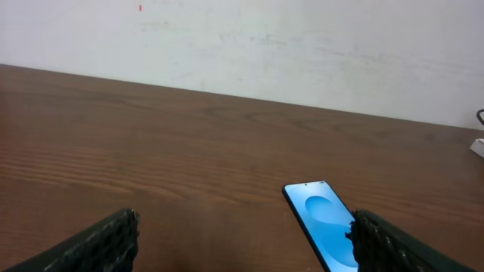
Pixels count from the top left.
Input: Determine if the end effector, advanced 0.4 meters along its pointing direction, would still be short of the phone. True or false?
Output: False
Input: In the left-right direction, how far is the phone from the fingers (metres)?
Output: Right 0.100 meters
